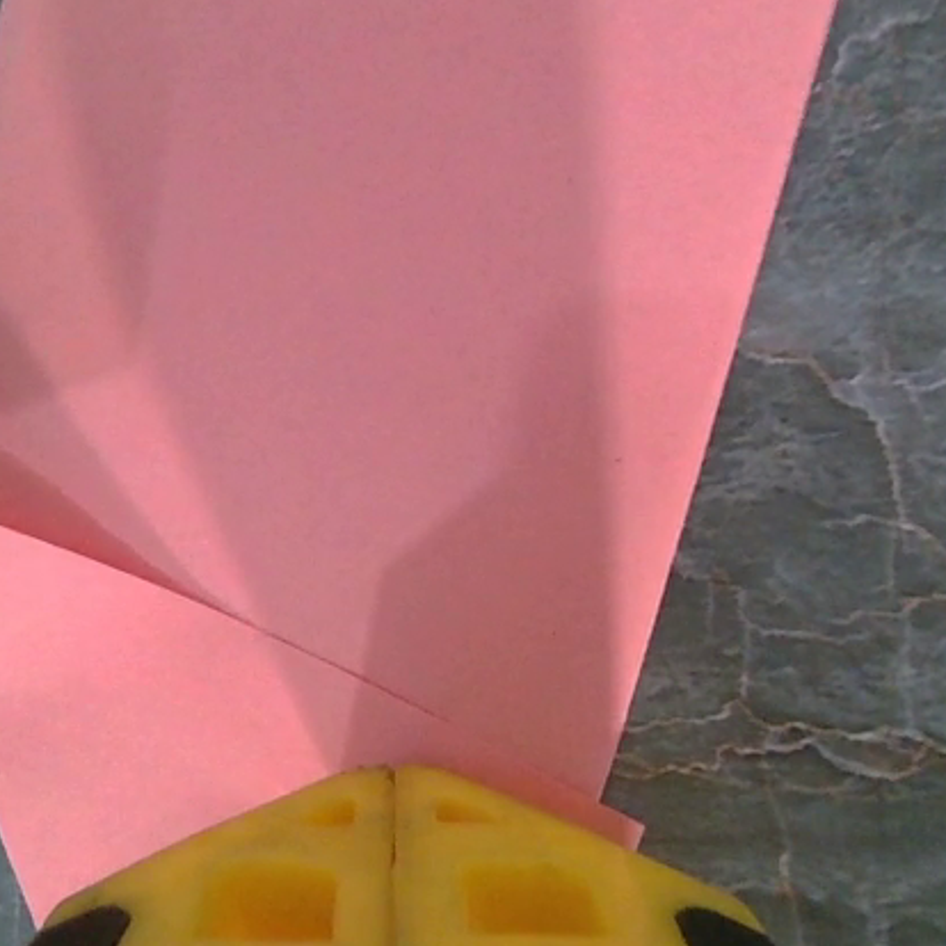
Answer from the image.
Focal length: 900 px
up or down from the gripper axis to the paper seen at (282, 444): up
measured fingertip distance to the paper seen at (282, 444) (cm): 4.2
